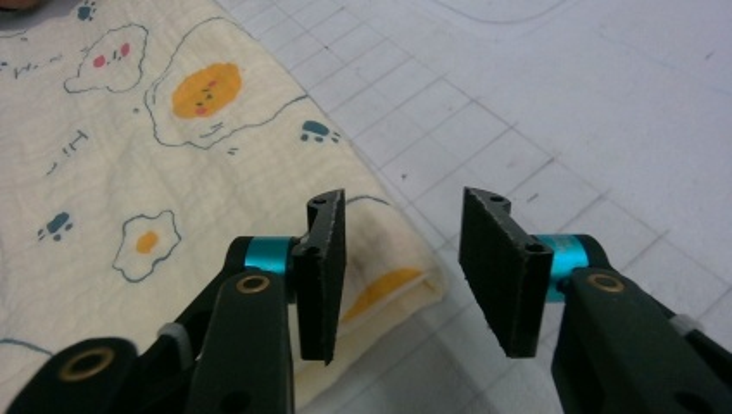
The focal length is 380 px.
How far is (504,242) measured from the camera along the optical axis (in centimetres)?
7.4

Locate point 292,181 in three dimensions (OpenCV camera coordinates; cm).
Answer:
(-2.4, -0.8, 12.5)

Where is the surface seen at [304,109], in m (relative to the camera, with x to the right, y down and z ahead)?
(-0.024, -0.038, 0.147)

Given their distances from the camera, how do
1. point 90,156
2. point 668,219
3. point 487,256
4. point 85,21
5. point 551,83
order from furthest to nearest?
point 85,21
point 90,156
point 551,83
point 668,219
point 487,256

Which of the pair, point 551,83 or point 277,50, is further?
point 277,50

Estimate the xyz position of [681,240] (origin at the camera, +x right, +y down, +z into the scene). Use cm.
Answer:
(9.1, 1.0, 10.8)

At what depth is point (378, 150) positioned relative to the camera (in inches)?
5.78

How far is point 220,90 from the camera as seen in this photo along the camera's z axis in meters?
0.168

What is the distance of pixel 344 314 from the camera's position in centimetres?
11.2

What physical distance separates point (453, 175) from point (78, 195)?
0.555 ft

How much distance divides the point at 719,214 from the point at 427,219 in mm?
84

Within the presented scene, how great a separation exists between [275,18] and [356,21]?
0.164 feet

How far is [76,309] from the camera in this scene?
0.465 ft

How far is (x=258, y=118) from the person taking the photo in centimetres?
15.2

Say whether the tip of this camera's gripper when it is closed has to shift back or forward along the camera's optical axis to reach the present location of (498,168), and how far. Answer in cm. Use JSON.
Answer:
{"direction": "forward", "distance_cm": 2.0}

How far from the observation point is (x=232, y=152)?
0.490ft

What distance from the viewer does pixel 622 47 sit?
0.146 m

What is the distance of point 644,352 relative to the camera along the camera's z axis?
0.050 meters

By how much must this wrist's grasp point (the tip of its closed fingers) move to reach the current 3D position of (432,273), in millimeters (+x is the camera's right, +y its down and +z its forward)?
(11, 14, 1)

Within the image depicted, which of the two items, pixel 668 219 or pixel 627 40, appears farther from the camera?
pixel 627 40

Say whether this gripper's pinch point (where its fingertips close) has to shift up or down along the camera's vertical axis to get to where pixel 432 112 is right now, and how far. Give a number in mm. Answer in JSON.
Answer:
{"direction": "up", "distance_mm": 44}

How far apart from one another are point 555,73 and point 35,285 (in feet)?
0.742

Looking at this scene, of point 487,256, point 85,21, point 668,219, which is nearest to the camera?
point 487,256

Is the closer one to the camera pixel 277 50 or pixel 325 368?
pixel 325 368

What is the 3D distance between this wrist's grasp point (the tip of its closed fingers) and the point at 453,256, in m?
0.023

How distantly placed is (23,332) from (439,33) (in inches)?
8.27
